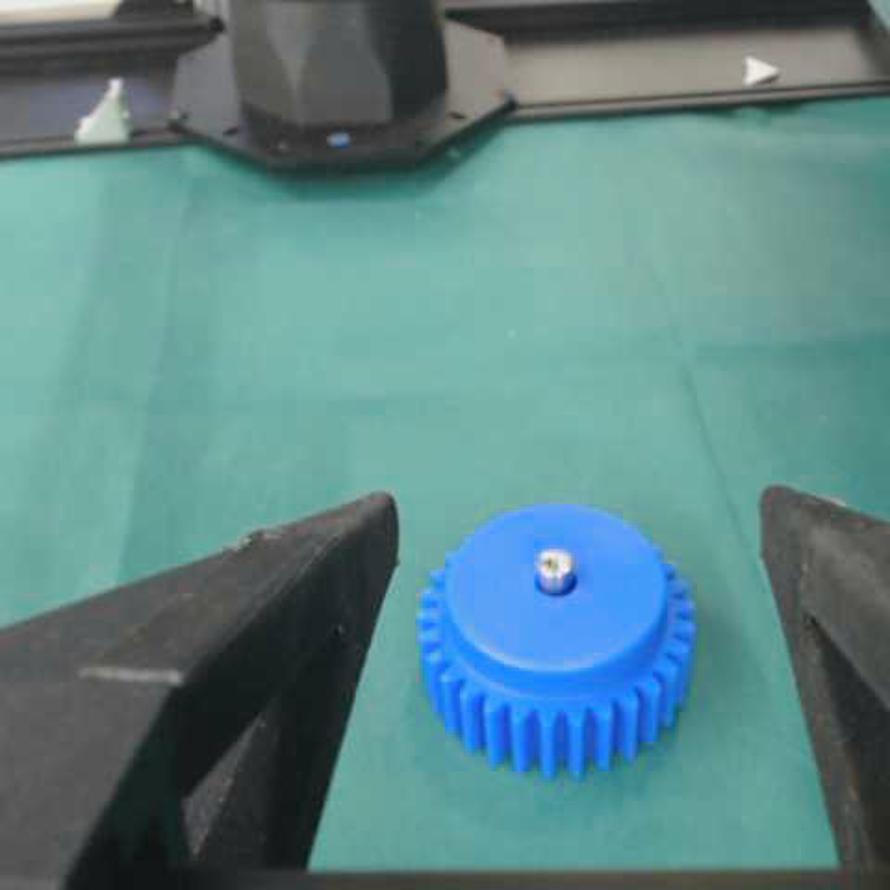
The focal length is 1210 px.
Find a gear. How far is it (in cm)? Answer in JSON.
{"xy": [559, 622], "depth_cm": 37.7}
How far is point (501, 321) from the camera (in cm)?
57.2
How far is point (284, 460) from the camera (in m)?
0.49
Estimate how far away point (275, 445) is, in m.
0.50
